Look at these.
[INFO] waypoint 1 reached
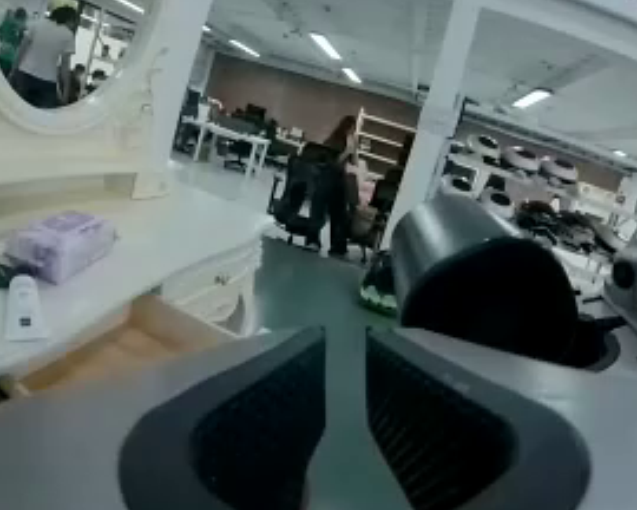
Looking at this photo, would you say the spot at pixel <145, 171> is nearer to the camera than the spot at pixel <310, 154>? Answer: Yes
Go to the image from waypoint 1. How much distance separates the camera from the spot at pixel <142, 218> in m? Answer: Roughly 0.80 meters from the viewpoint.
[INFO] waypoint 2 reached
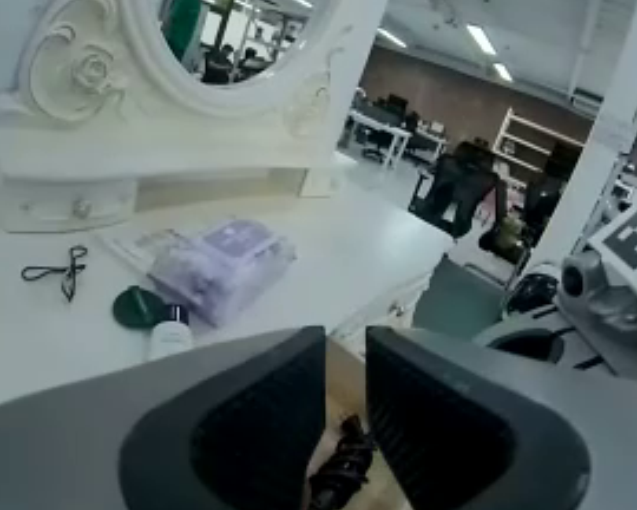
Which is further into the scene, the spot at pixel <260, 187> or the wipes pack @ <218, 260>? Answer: the spot at pixel <260, 187>
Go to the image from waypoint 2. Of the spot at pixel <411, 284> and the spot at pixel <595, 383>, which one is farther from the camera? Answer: The spot at pixel <411, 284> is further away.
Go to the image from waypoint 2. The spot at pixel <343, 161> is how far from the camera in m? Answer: 0.85 meters, roughly.
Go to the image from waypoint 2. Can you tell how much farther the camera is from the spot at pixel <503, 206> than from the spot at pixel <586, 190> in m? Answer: Approximately 0.73 meters.
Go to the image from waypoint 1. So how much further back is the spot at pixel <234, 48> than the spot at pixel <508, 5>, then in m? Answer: The spot at pixel <234, 48> is 3.00 meters farther back.
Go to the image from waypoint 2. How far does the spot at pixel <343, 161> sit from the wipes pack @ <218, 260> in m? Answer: Just about 0.55 meters.
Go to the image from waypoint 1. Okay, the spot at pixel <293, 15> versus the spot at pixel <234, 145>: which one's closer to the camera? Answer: The spot at pixel <293, 15> sits closer.
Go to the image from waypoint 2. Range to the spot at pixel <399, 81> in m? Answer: I'd estimate 4.65 meters.
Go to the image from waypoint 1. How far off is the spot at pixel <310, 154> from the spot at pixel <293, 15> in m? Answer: Around 2.24 meters, point to point.
